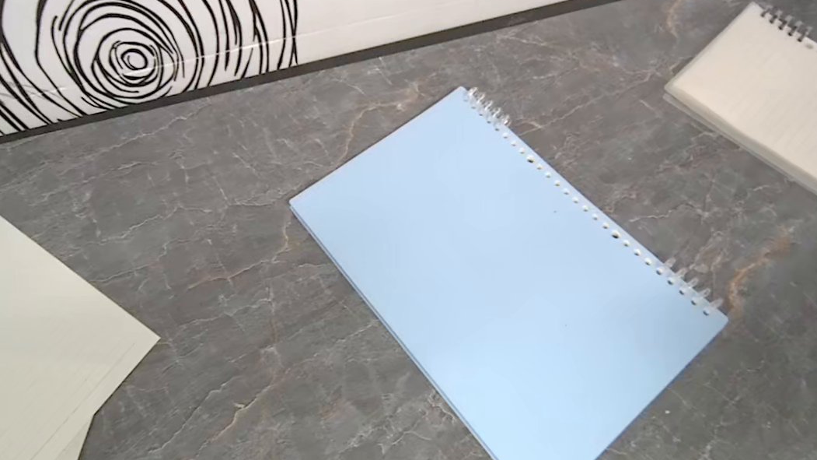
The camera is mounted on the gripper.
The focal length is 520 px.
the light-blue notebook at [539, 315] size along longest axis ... 263 millimeters
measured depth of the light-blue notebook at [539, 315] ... 363 millimeters
